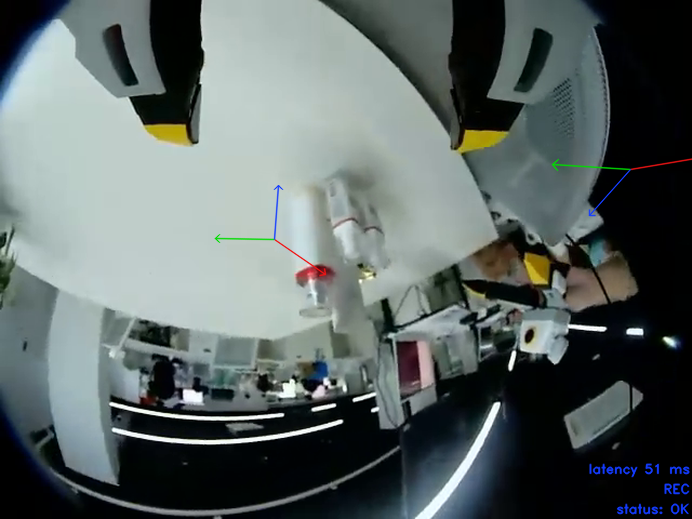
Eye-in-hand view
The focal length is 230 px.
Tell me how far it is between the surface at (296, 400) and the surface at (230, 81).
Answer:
5.380 metres
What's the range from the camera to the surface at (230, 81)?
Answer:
0.155 metres
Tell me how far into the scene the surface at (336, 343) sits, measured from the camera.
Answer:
3.519 metres
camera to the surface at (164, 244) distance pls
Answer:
0.344 metres
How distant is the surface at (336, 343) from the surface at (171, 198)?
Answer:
3.634 metres
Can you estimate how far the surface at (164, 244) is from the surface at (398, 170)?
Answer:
0.421 metres
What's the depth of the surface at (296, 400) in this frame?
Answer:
4.211 metres
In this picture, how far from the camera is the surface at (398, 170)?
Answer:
0.289 metres
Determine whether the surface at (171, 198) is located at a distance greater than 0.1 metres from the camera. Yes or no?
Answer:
Yes
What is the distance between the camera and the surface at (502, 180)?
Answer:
0.264 metres
